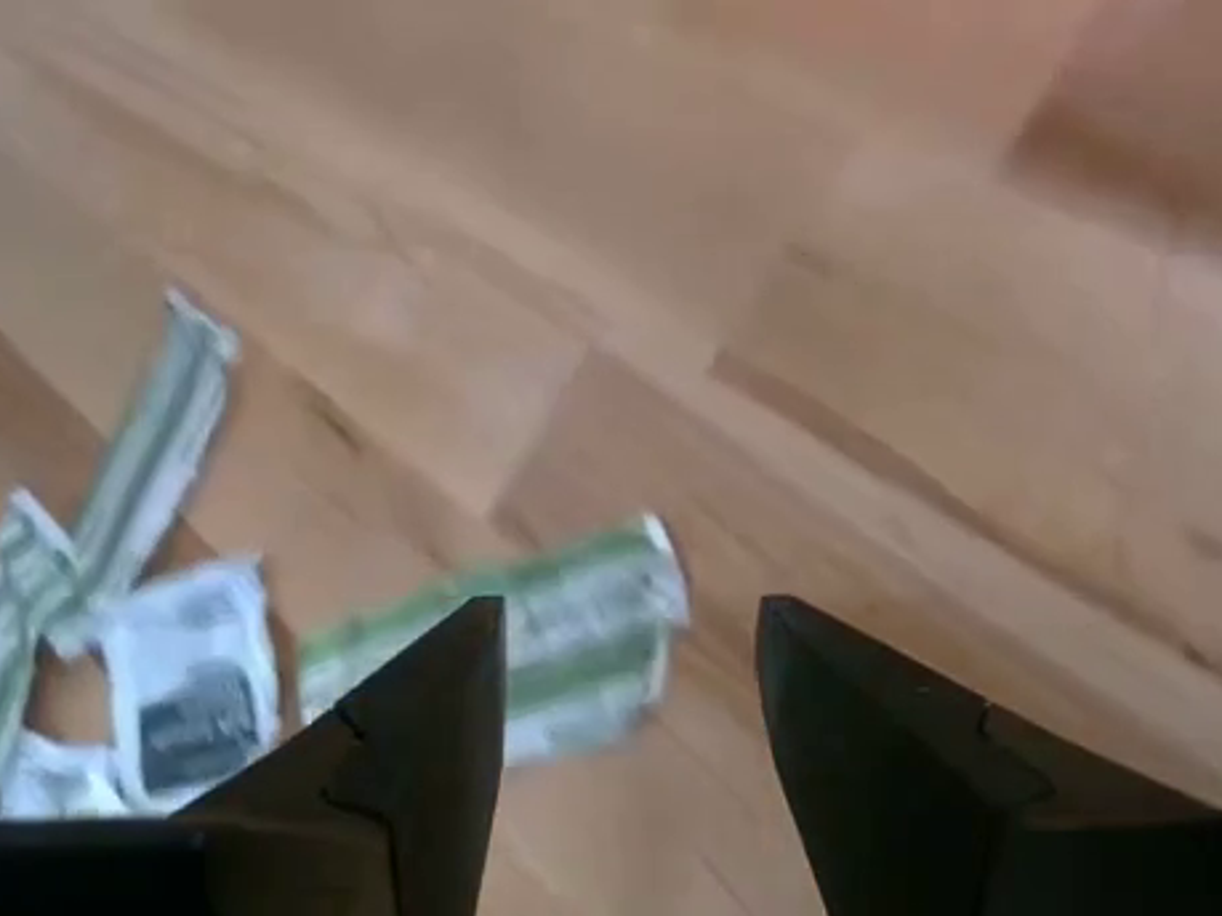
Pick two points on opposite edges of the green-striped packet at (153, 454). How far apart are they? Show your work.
Physical span ≈ 8.8 cm
Endpoints: (75, 655), (207, 318)
Span in the image = √((207 - 75)² + (655 - 318)²) = 362 px
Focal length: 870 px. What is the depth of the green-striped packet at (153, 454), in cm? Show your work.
Distance = focal length · physical span / span in the image = 870 · 8.8 / 362 = 21.1 cm
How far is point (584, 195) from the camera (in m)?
0.16
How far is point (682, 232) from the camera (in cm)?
15.1
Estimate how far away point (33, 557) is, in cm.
22.1
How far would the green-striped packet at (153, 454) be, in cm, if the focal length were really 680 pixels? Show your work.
Distance = focal length · physical span / span in the image = 680 · 8.8 / 362 = 16.5 cm
